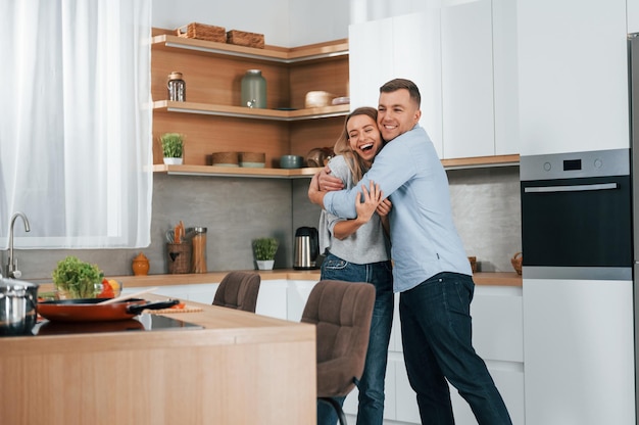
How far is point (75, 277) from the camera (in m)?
3.06
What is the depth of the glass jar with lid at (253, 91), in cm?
568.4
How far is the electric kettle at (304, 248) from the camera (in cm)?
566.0
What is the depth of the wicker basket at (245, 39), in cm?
561.3
